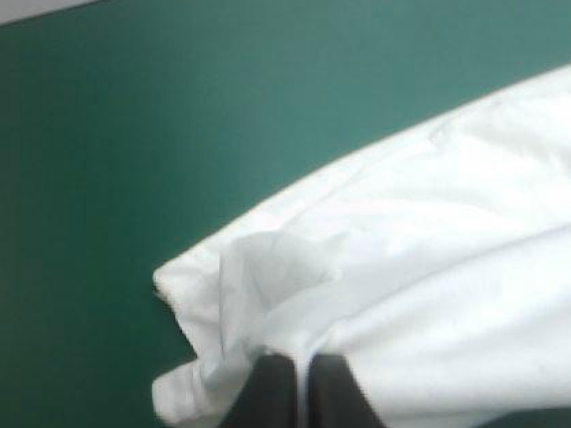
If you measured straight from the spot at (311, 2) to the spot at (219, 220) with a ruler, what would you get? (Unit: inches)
around 6.5 in
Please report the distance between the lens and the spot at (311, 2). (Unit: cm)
around 45.2 cm
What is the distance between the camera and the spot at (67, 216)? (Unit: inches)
around 15.8 in
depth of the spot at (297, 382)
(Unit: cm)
around 10.5 cm
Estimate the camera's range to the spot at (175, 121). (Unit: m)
around 0.422 m
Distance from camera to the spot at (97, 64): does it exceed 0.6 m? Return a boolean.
false
